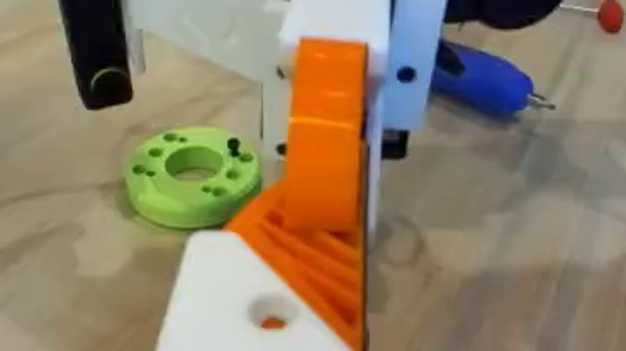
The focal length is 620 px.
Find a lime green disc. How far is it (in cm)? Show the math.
Location: (192, 172)
Edges: (124, 178), (260, 178)
Size in the image = 260 - 124 = 136 px
Real size ~ 8.6 cm
Depth = focal length * real size / size in the image = 620 * 8.6 / 136 = 39.2 cm
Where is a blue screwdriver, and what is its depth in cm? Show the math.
Location: (482, 78)
Edges: (481, 110), (504, 59)
Size in the image = sqrt((504 - 481)**2 + (110 - 59)**2) = 56 px
Real size ~ 4.6 cm
Depth = focal length * real size / size in the image = 620 * 4.6 / 56 = 50.9 cm
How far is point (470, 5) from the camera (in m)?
0.27
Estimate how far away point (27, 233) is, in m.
0.38
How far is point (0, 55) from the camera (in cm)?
53.6
